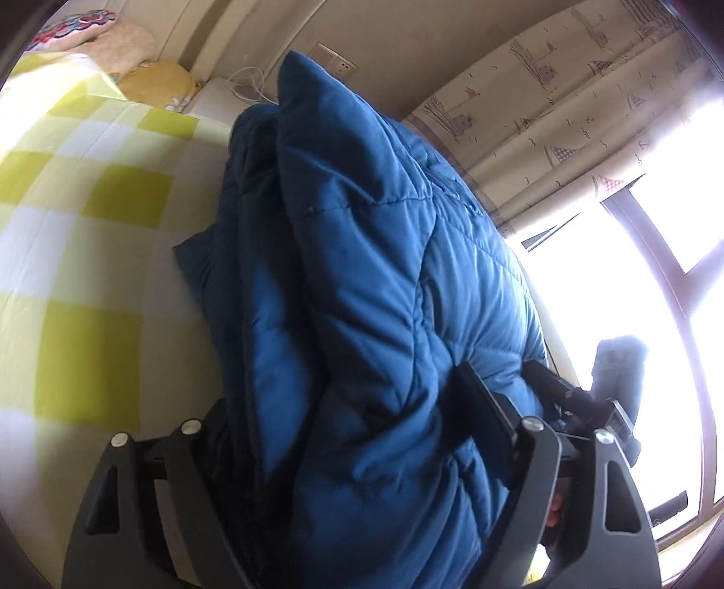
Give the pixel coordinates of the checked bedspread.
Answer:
[86,236]

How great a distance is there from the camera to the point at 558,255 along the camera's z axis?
89.1 centimetres

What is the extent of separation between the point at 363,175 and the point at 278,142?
0.035 m

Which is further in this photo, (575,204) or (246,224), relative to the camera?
(575,204)

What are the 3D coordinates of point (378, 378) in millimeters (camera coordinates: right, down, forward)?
(5, 23, 79)

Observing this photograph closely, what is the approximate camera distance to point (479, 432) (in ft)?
0.290

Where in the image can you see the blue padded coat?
(362, 290)

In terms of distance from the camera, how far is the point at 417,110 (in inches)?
27.89

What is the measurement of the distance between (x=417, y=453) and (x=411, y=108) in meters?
1.142

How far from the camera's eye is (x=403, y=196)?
3.75 inches

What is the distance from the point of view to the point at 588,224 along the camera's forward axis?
2.603 feet

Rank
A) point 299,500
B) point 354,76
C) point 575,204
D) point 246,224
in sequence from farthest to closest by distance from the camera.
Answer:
point 354,76
point 575,204
point 246,224
point 299,500

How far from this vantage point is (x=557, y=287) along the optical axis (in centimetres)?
90.4

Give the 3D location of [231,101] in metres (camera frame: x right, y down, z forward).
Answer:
(-0.339, -0.514, 0.529)

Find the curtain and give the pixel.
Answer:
(566, 132)

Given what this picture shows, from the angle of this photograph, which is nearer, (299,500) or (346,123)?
(299,500)

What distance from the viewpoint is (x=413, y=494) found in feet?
0.227

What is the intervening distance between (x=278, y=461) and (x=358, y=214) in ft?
0.260

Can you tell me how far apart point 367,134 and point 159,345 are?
0.407ft

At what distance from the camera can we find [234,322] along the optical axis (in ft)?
0.292
